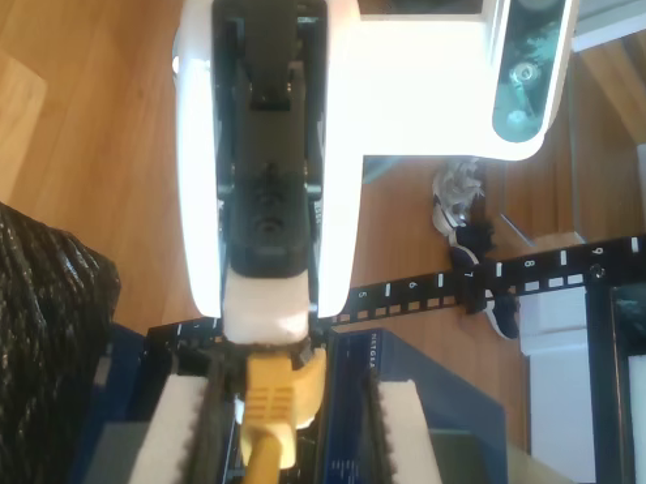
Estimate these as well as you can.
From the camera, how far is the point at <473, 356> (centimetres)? Roughly 333 centimetres.
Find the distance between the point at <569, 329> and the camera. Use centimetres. Roughly 372 centimetres.
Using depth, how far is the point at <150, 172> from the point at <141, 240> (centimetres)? Roughly 20 centimetres.
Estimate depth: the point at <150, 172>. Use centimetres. Roughly 212 centimetres.
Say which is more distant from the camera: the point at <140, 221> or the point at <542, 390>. The point at <542, 390>.
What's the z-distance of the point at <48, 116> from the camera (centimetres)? Roughly 187 centimetres.
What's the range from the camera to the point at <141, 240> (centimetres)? Roughly 205 centimetres.
